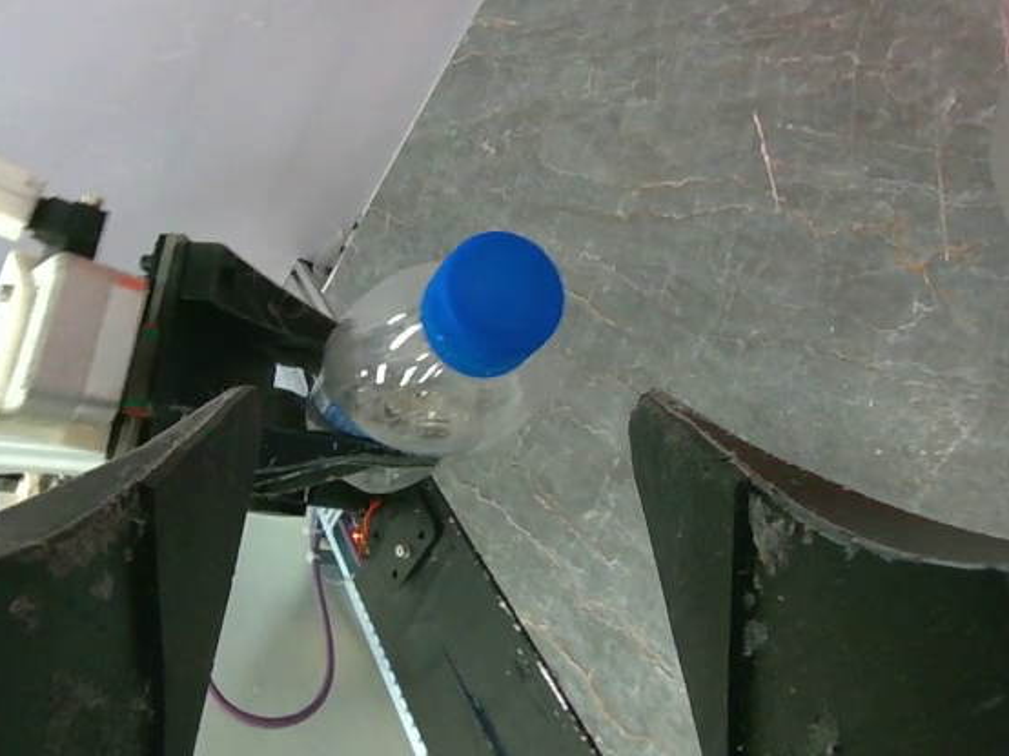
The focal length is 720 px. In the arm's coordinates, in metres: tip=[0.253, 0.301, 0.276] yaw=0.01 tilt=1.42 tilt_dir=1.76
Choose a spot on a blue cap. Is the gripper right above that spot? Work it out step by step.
Blue cap: pixel (490, 305)
Where the gripper would land: (892, 535)
Gap right in the image ~ 0.008 m (as if seen from straight overhead; perspective puts the point's pixel left of the landing spot)
Gap up in the image ~ 0.023 m
Image right, in the arm's axes = (cos(yaw), sin(yaw)) = (cos(0.01), sin(0.01)) = (1.000, 0.010)
Image up, in the arm's axes = (-sin(yaw), cos(yaw)) = (-0.010, 1.000)
Move = gap right * image right + gap up * image up = 0.008 * (1.000, 0.010) + 0.023 * (-0.010, 1.000) = (0.008, 0.023) m
Target = tip + move = (0.253, 0.301) + (0.008, 0.023) = (0.261, 0.324) m
Distance to move = sqrt(0.008**2 + 0.023**2) = 0.024 m
Lined up (within 0.02 m)? 0.024 >= 0.02, so no
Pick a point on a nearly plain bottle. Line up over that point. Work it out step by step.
Nearly plain bottle: pixel (407, 354)
Where the gripper would land: (892, 535)
Gap right in the image ~ -0.049 m
Gap up in the image ~ 0.035 m
Image right, in the arm's axes = (cos(yaw), sin(yaw)) = (cos(0.01), sin(0.01)) = (1.000, 0.010)
Image up, in the arm's axes = (-sin(yaw), cos(yaw)) = (-0.010, 1.000)
Move = gap right * image right + gap up * image up = -0.049 * (1.000, 0.010) + 0.035 * (-0.010, 1.000) = (-0.049, 0.035) m
Target = tip + move = (0.253, 0.301) + (-0.049, 0.035) = (0.204, 0.336) m
Distance to move = sqrt((-0.049)**2 + 0.035**2) = 0.060 m
Lined up before the move (within 0.02 m)? 0.060 >= 0.02, so no
